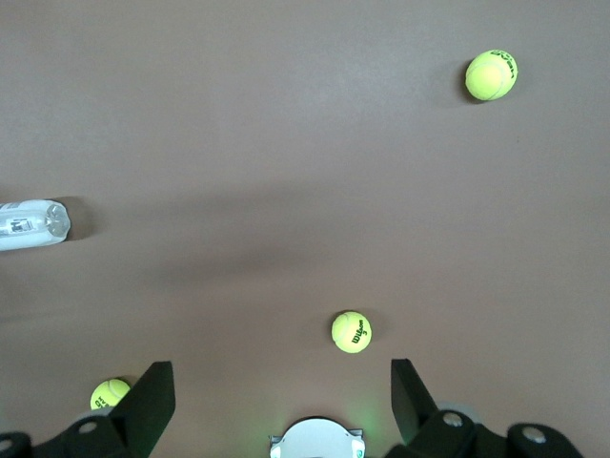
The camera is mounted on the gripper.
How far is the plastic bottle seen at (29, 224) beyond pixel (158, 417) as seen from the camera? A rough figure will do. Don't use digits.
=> Forty-one centimetres
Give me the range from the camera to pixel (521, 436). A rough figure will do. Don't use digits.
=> Nine centimetres
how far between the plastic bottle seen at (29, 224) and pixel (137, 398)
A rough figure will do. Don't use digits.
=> Fifty-six centimetres
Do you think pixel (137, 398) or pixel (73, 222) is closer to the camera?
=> Pixel (137, 398)
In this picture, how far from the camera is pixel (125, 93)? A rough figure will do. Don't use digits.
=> Fifty-seven centimetres
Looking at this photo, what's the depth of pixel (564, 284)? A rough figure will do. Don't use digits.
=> Sixty-four centimetres
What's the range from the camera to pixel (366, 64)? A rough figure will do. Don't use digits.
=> Fifty-five centimetres
